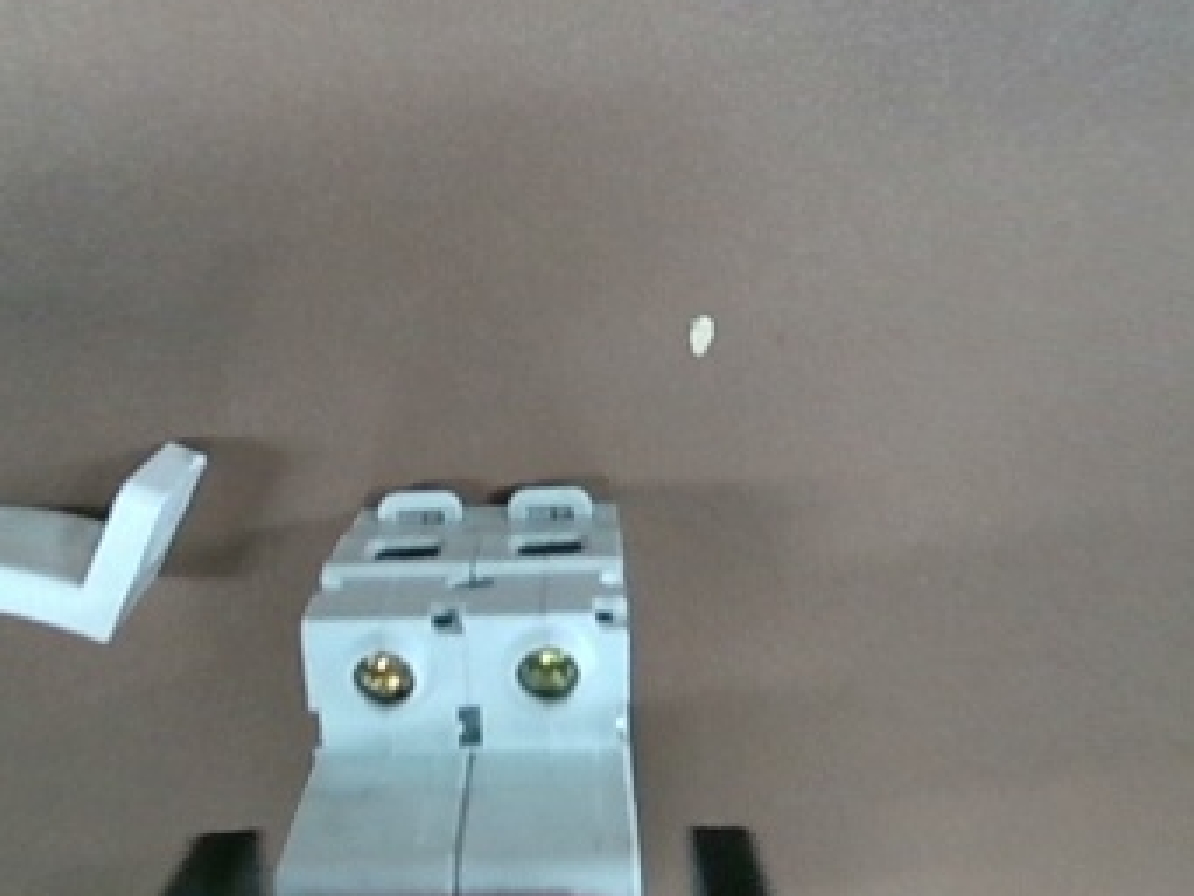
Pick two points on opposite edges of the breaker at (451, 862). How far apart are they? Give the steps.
Actual size: about 3.5 cm
Edge pixels: (277, 865), (638, 860)
Size in pixels = sqrt((638 - 277)^2 + (865 - 860)^2) = 361 px
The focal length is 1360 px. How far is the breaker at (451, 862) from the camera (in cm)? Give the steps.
Depth = focal length * actual size / size in pixels = 1360 * 3.5 / 361 = 13.2 cm
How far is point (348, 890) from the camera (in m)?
0.128
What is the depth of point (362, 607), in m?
0.148
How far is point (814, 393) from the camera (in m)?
0.182
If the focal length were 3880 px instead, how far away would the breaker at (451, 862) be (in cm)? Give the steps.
Depth = focal length * actual size / size in pixels = 3880 * 3.5 / 361 = 37.6 cm
